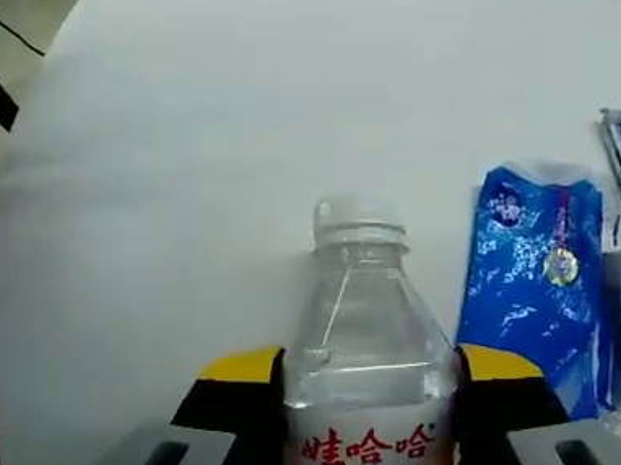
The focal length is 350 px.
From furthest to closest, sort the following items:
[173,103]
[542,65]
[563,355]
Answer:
[542,65] → [173,103] → [563,355]

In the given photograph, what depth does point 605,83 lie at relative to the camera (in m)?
0.203

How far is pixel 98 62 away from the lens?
0.640 feet

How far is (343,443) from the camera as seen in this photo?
0.254 feet

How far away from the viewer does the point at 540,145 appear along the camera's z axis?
17.7cm

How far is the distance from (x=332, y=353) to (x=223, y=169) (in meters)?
0.114

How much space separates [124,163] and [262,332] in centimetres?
11.7

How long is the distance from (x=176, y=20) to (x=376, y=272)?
0.231 m

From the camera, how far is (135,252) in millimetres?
154

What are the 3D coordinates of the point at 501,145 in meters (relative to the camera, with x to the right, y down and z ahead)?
(0.112, -0.051, 0.176)

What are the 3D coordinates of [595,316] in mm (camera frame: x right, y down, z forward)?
(136, 46, 122)

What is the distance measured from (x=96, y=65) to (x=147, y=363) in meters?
0.201

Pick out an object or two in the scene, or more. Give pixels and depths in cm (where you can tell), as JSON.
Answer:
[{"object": "white table", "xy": [278, 39], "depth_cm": 19.8}, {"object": "clear water bottle", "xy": [366, 381]}, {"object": "blue packet", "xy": [535, 280], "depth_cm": 13.9}]

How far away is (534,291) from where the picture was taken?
0.138 metres

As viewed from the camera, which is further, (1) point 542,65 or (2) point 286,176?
(1) point 542,65

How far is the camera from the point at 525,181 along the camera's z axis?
15.3cm

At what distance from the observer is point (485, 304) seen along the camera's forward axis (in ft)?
0.467

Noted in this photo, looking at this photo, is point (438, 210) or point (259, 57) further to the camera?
point (259, 57)
